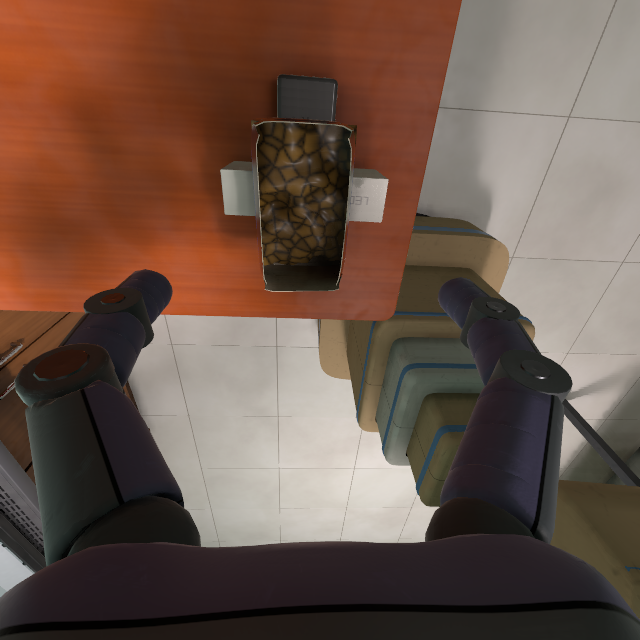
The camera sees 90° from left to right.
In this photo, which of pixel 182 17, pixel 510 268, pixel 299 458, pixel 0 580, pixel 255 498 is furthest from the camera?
pixel 255 498

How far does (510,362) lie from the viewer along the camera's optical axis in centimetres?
8.8

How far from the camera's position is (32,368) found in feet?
0.25

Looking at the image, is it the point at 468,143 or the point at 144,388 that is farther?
the point at 144,388

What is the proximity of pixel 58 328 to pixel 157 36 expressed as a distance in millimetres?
872

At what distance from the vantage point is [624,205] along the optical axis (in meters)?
0.99

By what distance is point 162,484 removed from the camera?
5.8 centimetres

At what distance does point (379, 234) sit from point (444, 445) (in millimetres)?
336

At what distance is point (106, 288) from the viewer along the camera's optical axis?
0.38 metres

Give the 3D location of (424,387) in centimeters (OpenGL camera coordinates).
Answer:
(17.9, -11.6, -54.5)

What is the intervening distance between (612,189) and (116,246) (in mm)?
1303

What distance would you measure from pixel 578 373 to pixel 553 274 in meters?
0.56

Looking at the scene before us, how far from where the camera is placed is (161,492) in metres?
0.06

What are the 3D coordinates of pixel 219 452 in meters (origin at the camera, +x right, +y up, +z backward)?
(-0.495, -0.652, -1.565)

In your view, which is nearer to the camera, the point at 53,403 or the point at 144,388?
the point at 53,403

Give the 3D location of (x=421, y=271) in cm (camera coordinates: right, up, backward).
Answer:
(26.2, 12.5, -82.1)

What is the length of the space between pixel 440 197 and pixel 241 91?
32.13 inches

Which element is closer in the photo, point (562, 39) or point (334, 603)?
point (334, 603)

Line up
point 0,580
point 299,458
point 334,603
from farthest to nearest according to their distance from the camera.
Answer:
point 299,458 → point 0,580 → point 334,603

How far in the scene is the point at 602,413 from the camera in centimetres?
151.9

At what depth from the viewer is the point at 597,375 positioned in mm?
1381

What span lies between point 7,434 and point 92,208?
0.72 meters

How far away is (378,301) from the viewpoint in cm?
40.0
